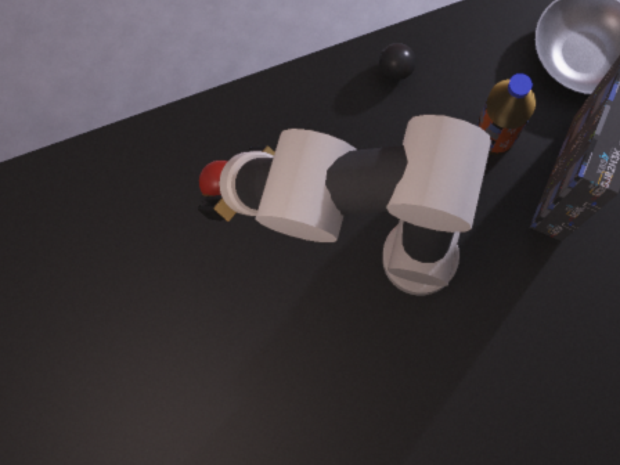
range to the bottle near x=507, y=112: 1.1 metres
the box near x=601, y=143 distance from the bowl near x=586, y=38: 0.4 metres
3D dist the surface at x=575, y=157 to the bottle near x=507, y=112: 0.1 metres
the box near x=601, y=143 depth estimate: 1.0 metres
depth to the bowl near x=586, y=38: 1.3 metres
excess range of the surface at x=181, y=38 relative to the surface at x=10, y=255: 0.9 metres
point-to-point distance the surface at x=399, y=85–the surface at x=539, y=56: 0.2 metres
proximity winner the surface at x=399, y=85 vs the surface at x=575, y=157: the surface at x=575, y=157
